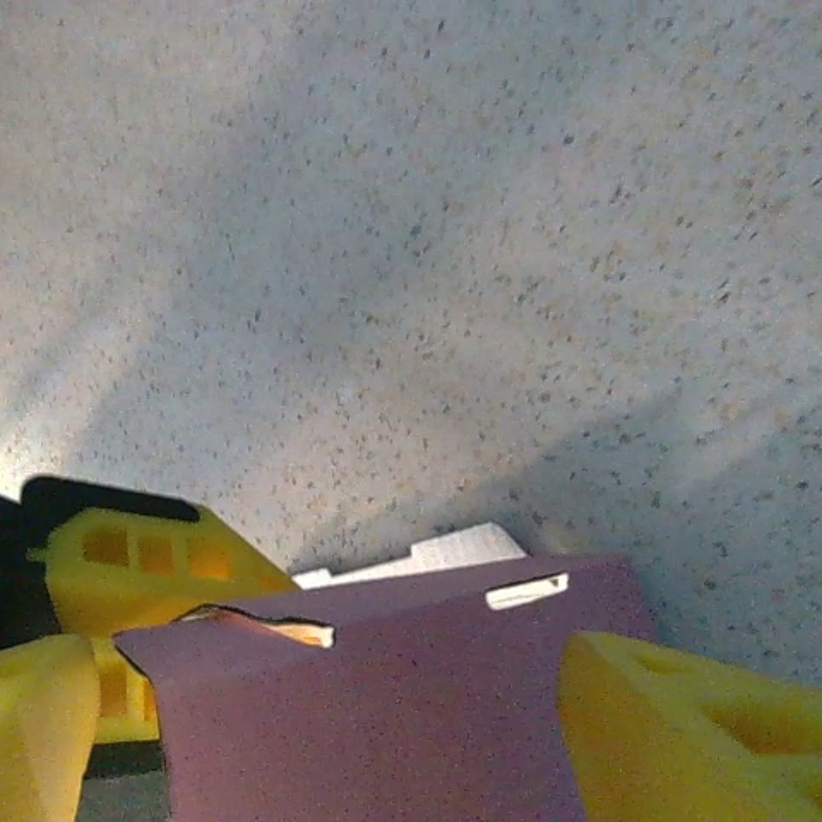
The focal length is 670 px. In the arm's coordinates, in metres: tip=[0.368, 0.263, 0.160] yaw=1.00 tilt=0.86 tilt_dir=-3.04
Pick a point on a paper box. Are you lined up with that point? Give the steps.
Paper box: at (422, 718)
Where the gripper would land, going straight down: (438, 635)
Error right in the picture ≈ -0.002 m
Error up in the picture ≈ -0.013 m
Picture right, in the arm's axes = (cos(yaw), sin(yaw)) = (cos(1.00), sin(1.00)) = (0.540, 0.841)
Picture up, in the arm's axes = (-sin(yaw), cos(yaw)) = (-0.841, 0.540)
Move = error right · picture right + error up · picture up = -0.002 · (0.540, 0.841) + (-0.013) · (-0.841, 0.540) = (0.010, -0.009) m
Target = tip + move = (0.368, 0.263) + (0.010, -0.009) = (0.378, 0.254) m
Distance to move = √(0.010² + (-0.009)²) = 0.013 m
Lined up (within 0.02 m)? 0.013 < 0.02, so yes
